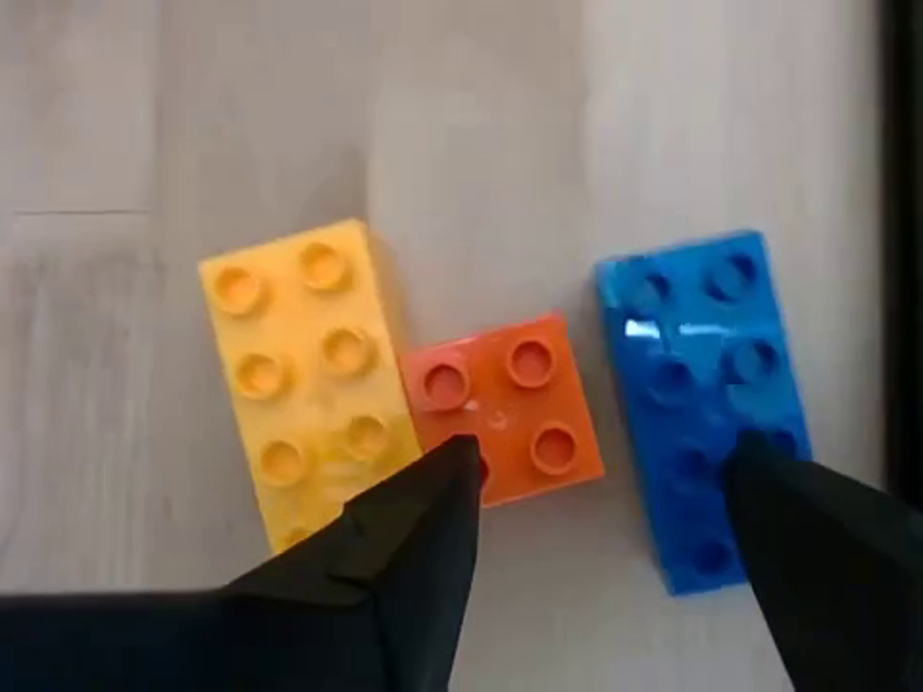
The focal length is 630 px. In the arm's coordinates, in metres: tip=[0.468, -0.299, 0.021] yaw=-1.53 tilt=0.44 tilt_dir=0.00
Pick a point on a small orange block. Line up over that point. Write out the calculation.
Small orange block: pixel (504, 408)
Where the gripper would land: (598, 456)
Gap right in the picture ≈ -0.017 m
Gap up in the picture ≈ 0.008 m
Picture right, in the arm's axes = (cos(yaw), sin(yaw)) = (cos(-1.53), sin(-1.53)) = (0.041, -0.999)
Picture up, in the arm's axes = (-sin(yaw), cos(yaw)) = (0.999, 0.041)
Move = gap right · picture right + gap up · picture up = -0.017 · (0.041, -0.999) + 0.008 · (0.999, 0.041) = (0.007, 0.017) m
New position = tip + move = (0.468, -0.299) + (0.007, 0.017) = (0.475, -0.282) m
Length of the move = √(0.007² + 0.017²) = 0.018 m
Already lined up (within 0.02 m)? 0.018 < 0.02, so yes
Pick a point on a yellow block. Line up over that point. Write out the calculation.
Yellow block: pixel (299, 371)
Where the gripper would land: (598, 456)
Gap right in the picture ≈ -0.051 m
Gap up in the picture ≈ 0.014 m
Picture right, in the arm's axes = (cos(yaw), sin(yaw)) = (cos(-1.53), sin(-1.53)) = (0.041, -0.999)
Picture up, in the arm's axes = (-sin(yaw), cos(yaw)) = (0.999, 0.041)
Move = gap right · picture right + gap up · picture up = -0.051 · (0.041, -0.999) + 0.014 · (0.999, 0.041) = (0.012, 0.052) m
New position = tip + move = (0.468, -0.299) + (0.012, 0.052) = (0.480, -0.247) m
Length of the move = √(0.012² + 0.052²) = 0.053 m
Already lined up (within 0.02 m)? 0.053 ≥ 0.02, so no
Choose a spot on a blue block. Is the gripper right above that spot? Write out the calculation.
Blue block: pixel (708, 400)
Where the gripper would land: (598, 456)
Gap right in the picture ≈ 0.018 m
Gap up in the picture ≈ 0.009 m
Picture right, in the arm's axes = (cos(yaw), sin(yaw)) = (cos(-1.53), sin(-1.53)) = (0.041, -0.999)
Picture up, in the arm's axes = (-sin(yaw), cos(yaw)) = (0.999, 0.041)
Move = gap right · picture right + gap up · picture up = 0.018 · (0.041, -0.999) + 0.009 · (0.999, 0.041) = (0.010, -0.018) m
New position = tip + move = (0.468, -0.299) + (0.010, -0.018) = (0.478, -0.317) m
Length of the move = √(0.010² + (-0.018)²) = 0.021 m
Lined up (within 0.02 m)? 0.021 ≥ 0.02, so no
